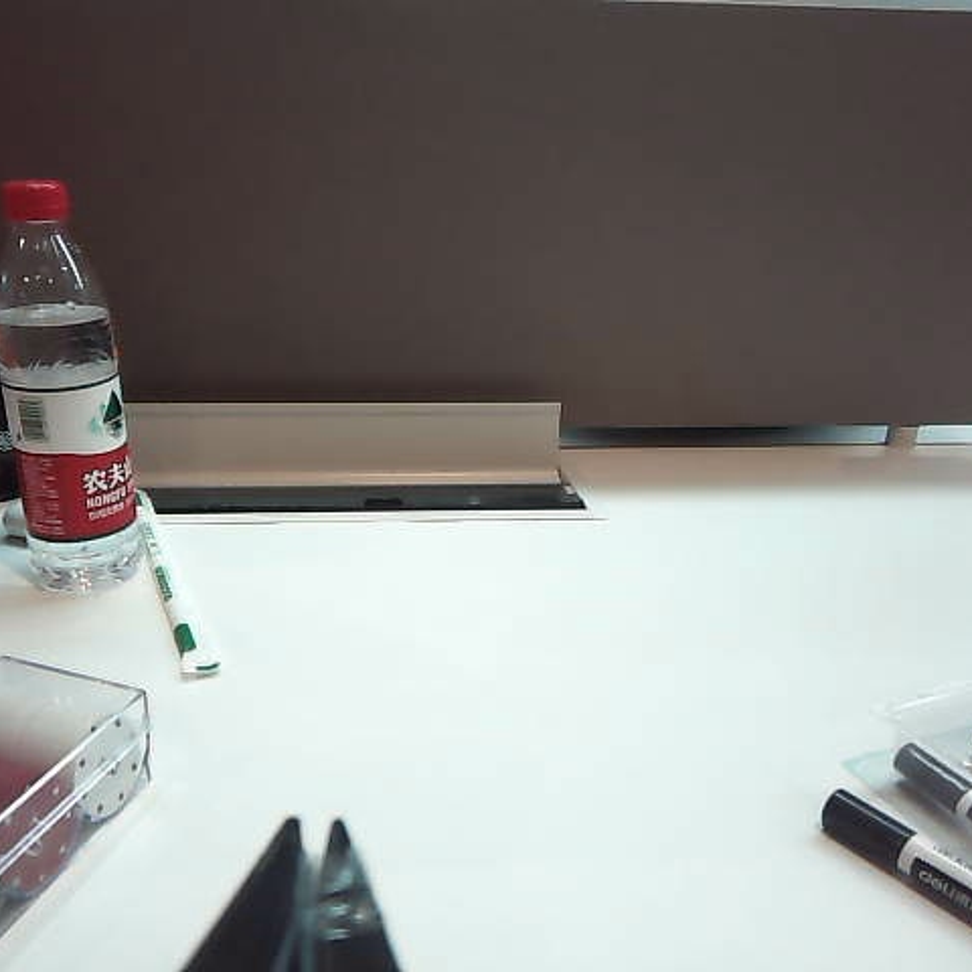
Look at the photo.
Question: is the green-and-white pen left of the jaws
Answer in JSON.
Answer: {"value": true}

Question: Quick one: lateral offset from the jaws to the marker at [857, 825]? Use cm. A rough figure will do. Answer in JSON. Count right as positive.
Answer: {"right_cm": 18}

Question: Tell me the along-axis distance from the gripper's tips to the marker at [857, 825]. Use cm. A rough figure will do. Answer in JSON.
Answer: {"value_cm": 18}

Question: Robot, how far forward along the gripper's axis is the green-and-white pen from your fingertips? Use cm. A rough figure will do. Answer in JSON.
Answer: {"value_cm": 30}

